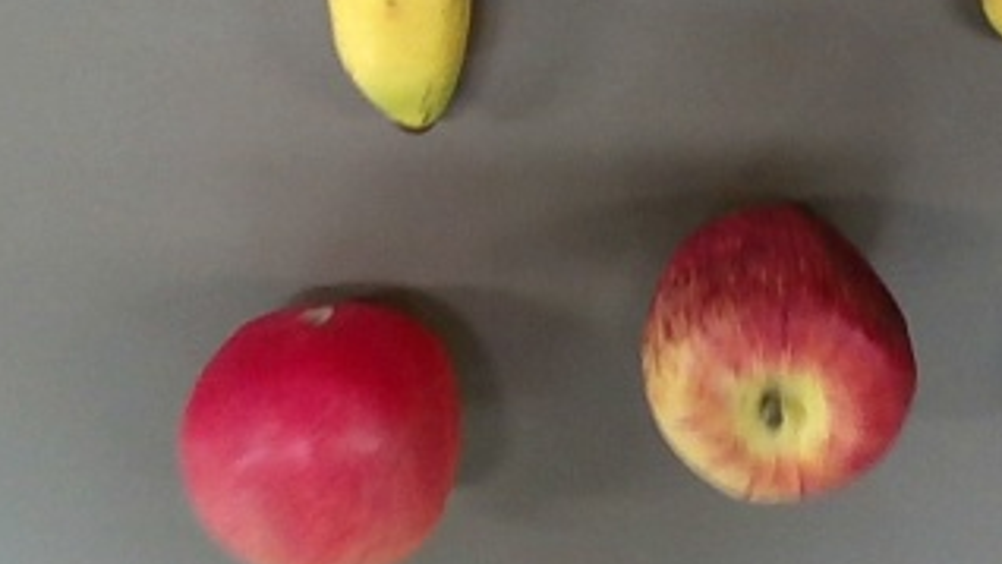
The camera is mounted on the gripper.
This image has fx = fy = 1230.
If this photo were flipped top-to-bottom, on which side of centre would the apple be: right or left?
Right
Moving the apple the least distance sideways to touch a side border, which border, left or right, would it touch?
Right
